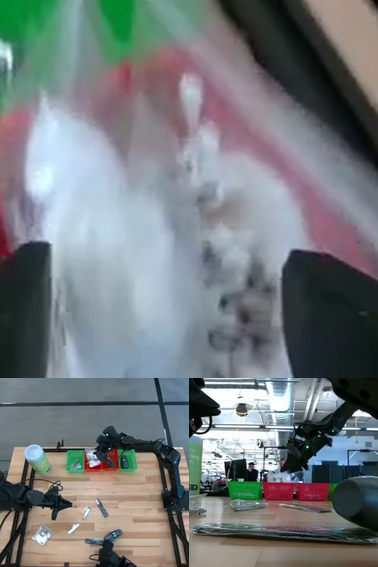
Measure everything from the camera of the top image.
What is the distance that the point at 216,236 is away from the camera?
14.8cm

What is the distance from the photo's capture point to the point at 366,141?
0.679ft

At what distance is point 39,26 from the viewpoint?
0.248 m

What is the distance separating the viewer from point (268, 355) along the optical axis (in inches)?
5.72

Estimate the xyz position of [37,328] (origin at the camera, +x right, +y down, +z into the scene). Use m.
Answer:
(-0.020, 0.018, 0.092)

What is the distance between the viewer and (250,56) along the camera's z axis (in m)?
0.230

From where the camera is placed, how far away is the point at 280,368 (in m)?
0.145

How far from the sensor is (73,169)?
5.78 inches

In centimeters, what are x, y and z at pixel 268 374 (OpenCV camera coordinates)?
(1.5, 3.7, 14.4)

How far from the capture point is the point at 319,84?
217 mm

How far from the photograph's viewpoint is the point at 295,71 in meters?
0.219
